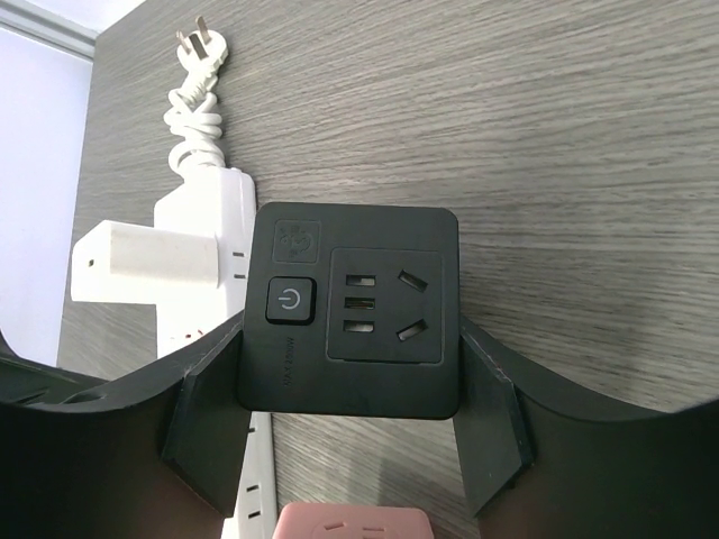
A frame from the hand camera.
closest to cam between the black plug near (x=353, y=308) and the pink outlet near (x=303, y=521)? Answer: the black plug
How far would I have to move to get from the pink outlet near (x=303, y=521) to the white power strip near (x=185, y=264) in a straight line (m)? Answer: 0.134 metres
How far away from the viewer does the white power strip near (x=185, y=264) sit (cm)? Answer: 22.6 centimetres
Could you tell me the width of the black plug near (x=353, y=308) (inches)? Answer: 2.2 inches
